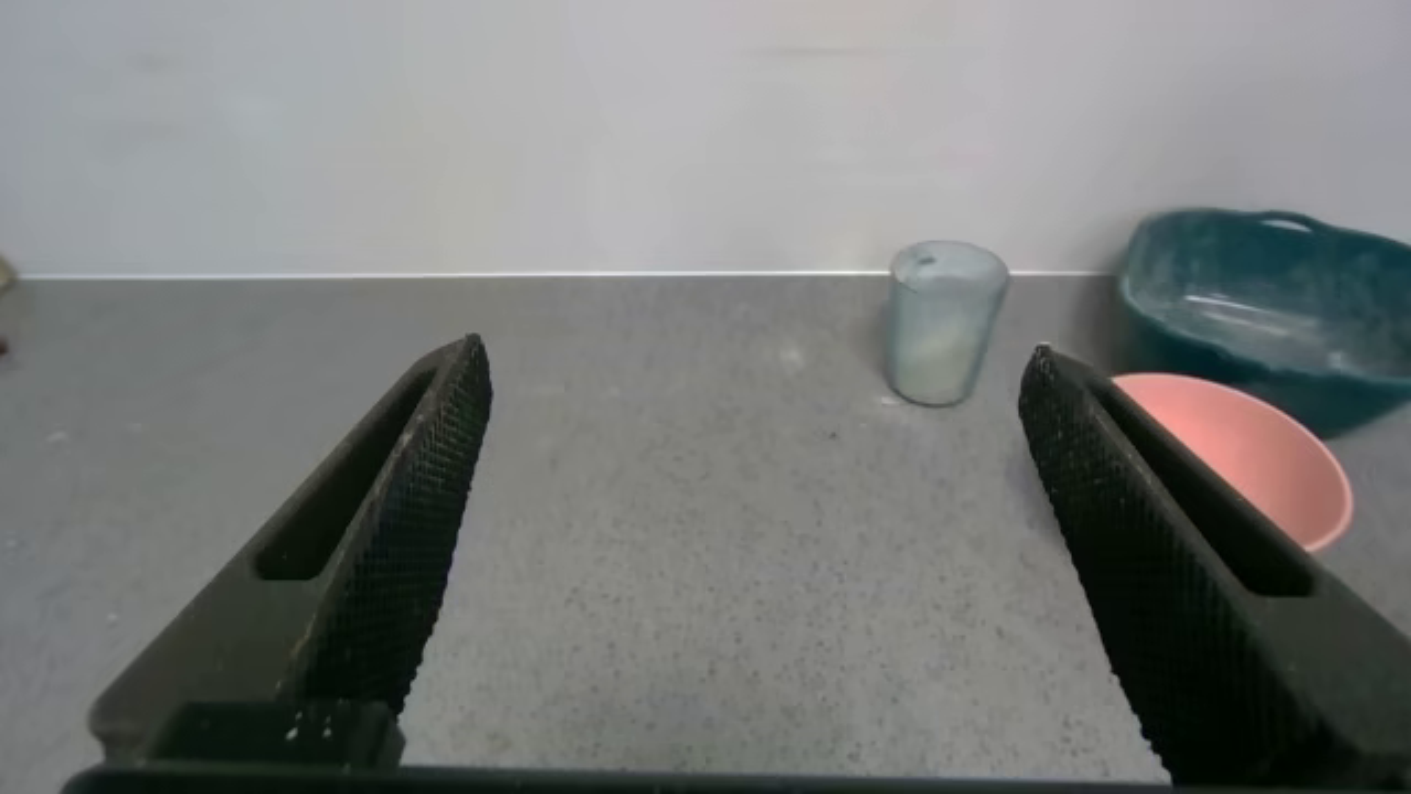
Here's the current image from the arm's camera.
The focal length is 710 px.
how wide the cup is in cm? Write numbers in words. Seven centimetres
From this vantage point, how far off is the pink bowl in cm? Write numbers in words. Forty-five centimetres
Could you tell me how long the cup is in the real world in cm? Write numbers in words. Thirteen centimetres
